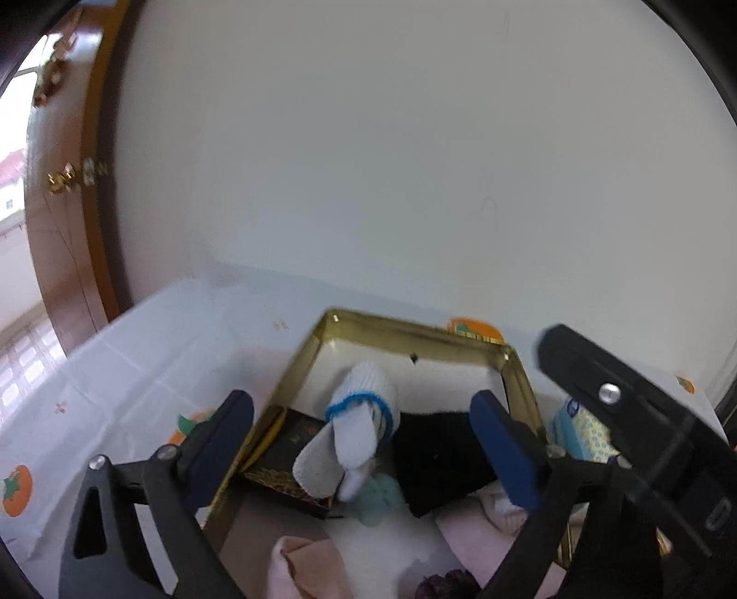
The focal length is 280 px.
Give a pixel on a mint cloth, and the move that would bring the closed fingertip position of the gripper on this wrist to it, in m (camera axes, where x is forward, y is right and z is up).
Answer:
[383, 500], offset (0.003, 0.012, -0.069)

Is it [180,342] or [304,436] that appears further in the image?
[180,342]

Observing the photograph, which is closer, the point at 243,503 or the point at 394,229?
the point at 243,503

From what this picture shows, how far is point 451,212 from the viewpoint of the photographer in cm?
33.0

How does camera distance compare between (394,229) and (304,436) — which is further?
(394,229)

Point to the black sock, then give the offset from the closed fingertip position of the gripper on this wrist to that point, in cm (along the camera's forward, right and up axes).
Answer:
[438,456], offset (2.5, 4.7, -5.4)

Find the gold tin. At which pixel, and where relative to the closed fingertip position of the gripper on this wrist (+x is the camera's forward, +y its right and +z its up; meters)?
(415,332), offset (0.142, 0.051, 0.017)

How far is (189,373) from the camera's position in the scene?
0.23 metres

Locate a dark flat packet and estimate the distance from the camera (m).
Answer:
[295, 443], 0.159 m

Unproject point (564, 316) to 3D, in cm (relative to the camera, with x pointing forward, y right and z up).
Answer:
(34.9, 30.5, -0.4)

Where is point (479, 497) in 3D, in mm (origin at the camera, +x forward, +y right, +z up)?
(140, 74, -116)

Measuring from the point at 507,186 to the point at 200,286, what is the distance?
17.50 inches

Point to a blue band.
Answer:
(361, 398)

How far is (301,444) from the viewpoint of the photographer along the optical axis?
157 mm

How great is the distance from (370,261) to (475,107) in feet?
0.84

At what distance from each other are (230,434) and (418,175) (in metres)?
0.34

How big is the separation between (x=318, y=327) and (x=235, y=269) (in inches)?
10.72

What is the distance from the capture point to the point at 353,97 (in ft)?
0.93

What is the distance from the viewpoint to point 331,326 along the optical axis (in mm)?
272

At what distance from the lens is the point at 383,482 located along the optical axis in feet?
0.47

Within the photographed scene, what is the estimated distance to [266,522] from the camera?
12.4 centimetres

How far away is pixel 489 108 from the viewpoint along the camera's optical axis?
24.9cm
